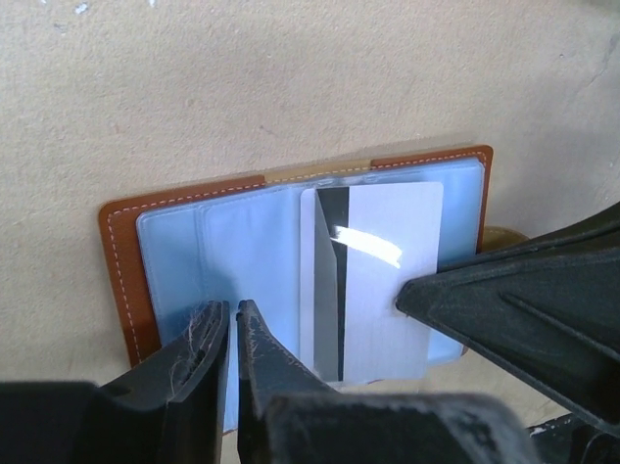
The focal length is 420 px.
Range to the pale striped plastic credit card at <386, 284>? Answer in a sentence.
Seen from the camera, the pale striped plastic credit card at <386, 284> lies at a depth of 16.8 centimetres.
